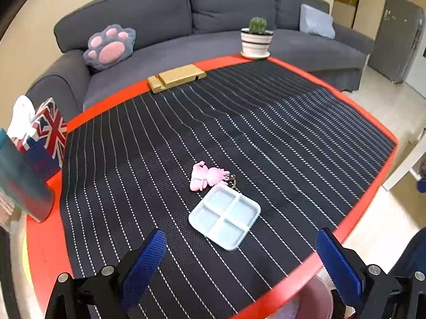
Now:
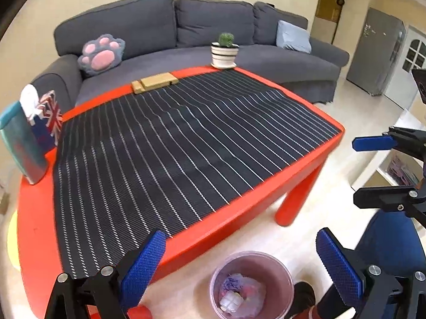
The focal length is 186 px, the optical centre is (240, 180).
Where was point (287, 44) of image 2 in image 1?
[312, 30]
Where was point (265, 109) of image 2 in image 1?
[319, 116]
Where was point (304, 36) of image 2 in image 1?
[328, 21]
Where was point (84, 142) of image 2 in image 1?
[95, 164]
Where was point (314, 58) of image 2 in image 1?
[341, 45]
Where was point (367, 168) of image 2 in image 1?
[399, 168]
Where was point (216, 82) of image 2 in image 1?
[253, 77]
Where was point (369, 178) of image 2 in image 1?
[401, 178]
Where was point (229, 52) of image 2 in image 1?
[262, 40]
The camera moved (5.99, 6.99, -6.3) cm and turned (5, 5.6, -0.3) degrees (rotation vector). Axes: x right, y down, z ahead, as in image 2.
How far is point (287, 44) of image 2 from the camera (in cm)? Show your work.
In image 1: (312, 30)
Lens distortion: too large to triangulate
Depth ≈ 125.0 cm
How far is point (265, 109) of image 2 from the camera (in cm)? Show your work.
In image 1: (319, 116)
Lens distortion: too large to triangulate
Depth ≈ 39.6 cm
